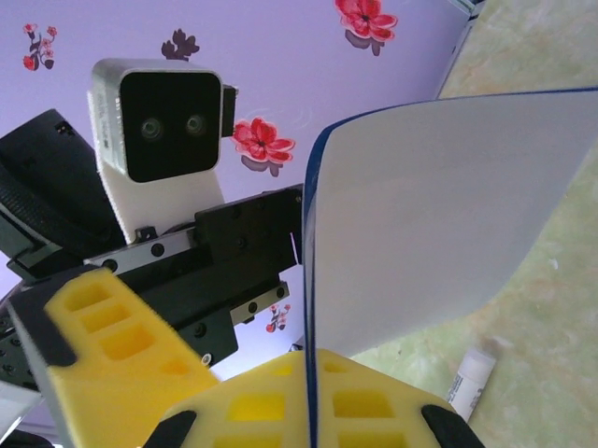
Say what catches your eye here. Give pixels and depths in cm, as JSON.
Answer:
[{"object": "stick", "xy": [472, 374], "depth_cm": 33.7}]

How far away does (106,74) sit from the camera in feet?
0.413

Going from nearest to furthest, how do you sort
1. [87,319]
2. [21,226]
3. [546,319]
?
1. [87,319]
2. [21,226]
3. [546,319]

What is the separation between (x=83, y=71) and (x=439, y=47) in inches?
23.63

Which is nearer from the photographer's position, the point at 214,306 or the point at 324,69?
the point at 214,306

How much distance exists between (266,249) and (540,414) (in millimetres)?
278

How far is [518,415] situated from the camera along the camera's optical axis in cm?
30.8

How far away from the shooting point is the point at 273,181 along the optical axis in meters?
0.656

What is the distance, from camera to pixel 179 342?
90 millimetres

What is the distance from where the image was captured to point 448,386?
0.380 metres

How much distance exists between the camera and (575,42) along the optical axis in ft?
1.273

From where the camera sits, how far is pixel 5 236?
19.1 centimetres

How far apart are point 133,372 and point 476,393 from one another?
348 millimetres

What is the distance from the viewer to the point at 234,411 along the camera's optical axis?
68 millimetres

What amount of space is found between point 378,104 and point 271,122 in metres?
0.202

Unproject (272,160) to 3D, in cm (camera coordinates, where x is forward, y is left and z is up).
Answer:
(64.6, 5.2, 11.5)

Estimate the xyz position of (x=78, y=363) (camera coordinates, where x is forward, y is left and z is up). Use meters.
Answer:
(0.081, 0.050, -0.031)

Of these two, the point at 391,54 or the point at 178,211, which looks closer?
the point at 178,211
